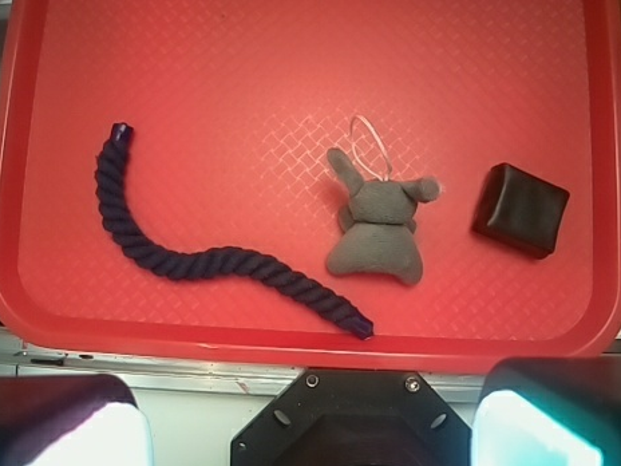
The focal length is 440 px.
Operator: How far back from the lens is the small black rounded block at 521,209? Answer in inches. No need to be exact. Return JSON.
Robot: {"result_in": 10}
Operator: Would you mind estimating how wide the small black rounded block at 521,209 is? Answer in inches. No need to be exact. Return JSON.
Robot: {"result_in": 2}
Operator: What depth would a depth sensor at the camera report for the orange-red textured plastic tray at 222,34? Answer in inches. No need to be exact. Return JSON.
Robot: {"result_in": 12}
